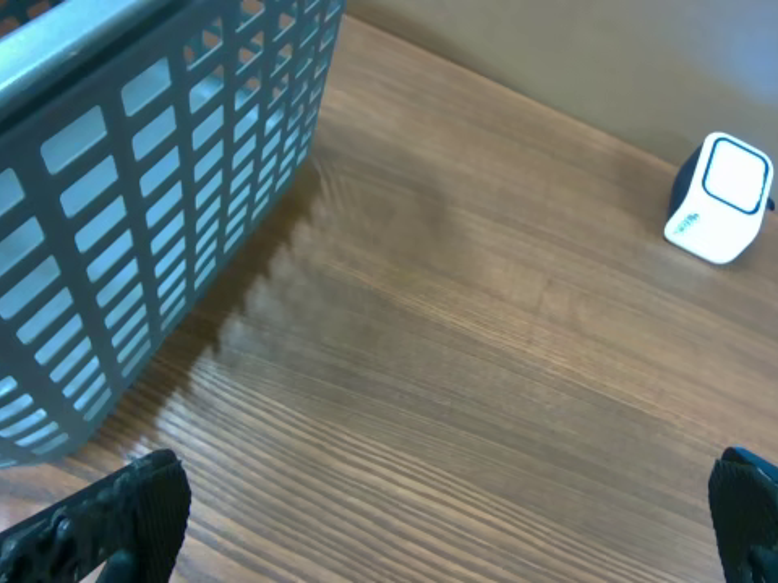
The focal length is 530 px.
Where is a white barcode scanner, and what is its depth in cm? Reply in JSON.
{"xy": [722, 183], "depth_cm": 57.8}
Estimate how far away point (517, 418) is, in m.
0.429
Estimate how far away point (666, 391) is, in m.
0.489
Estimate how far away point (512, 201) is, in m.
0.572
